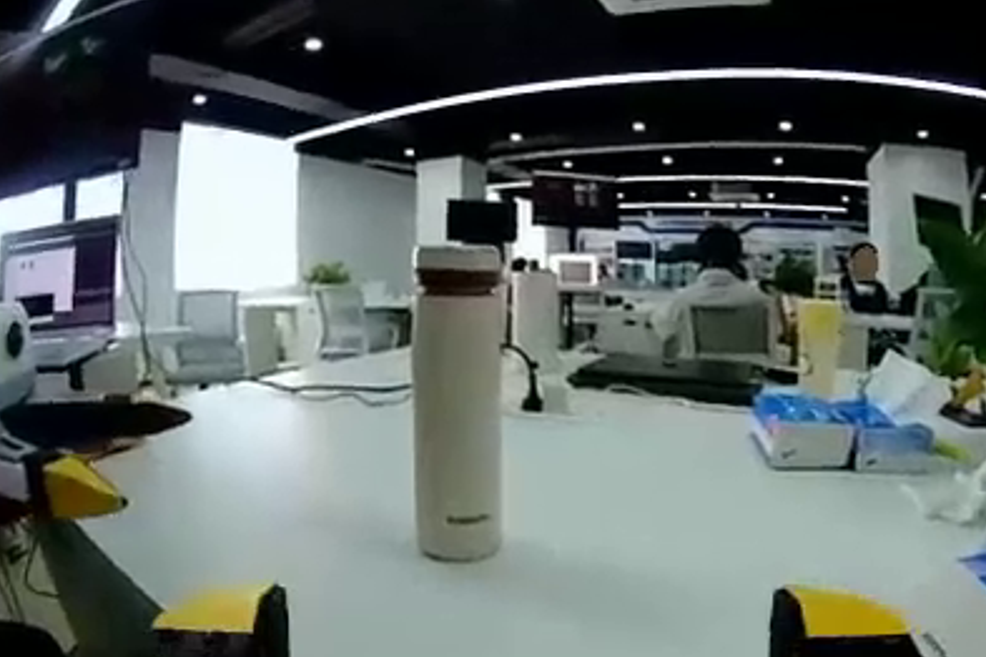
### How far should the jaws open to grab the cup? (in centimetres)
6.1

